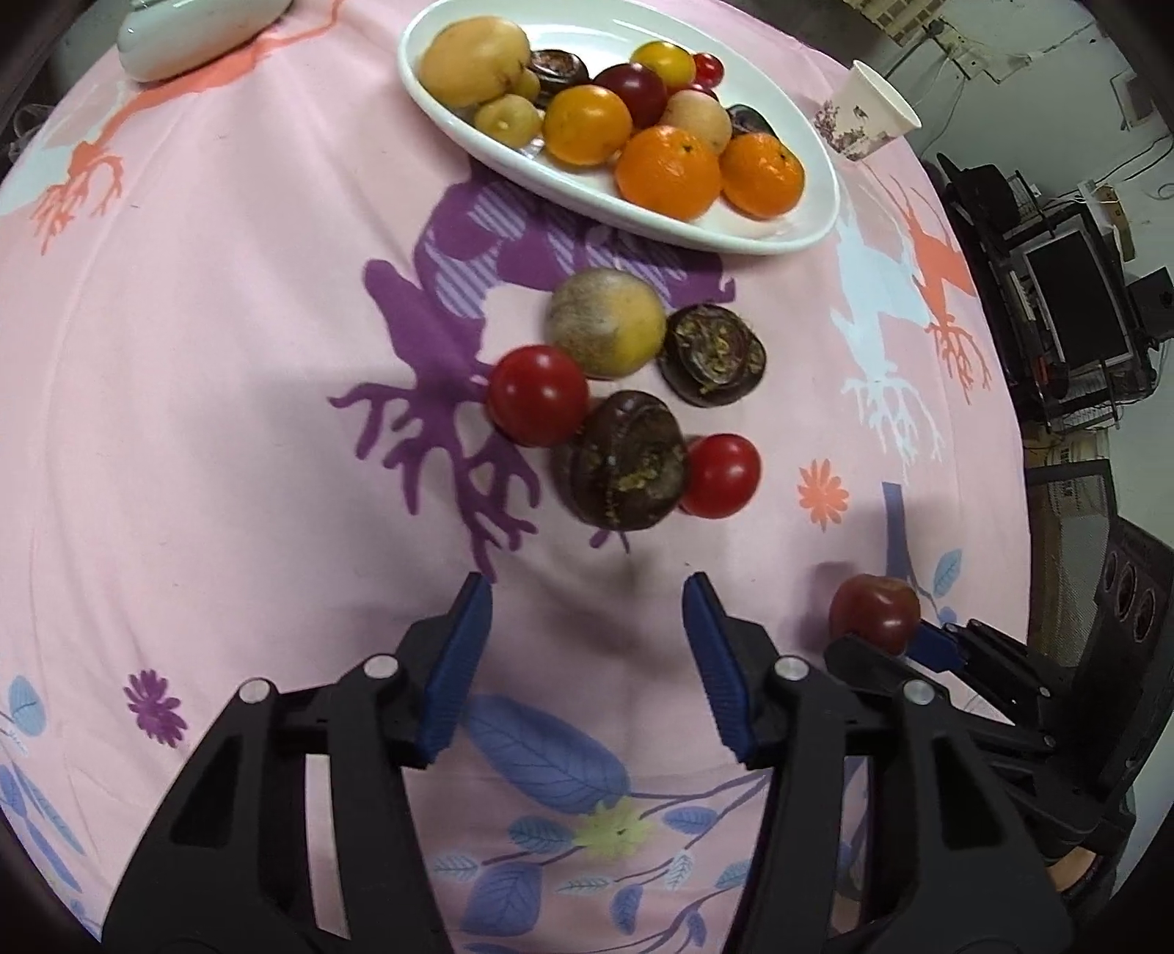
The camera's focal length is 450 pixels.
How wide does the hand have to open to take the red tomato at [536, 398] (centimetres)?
3.0 cm
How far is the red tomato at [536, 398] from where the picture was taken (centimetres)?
12.6 cm
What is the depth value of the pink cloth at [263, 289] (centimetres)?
12.2 cm
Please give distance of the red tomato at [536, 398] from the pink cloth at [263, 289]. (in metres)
0.111 m
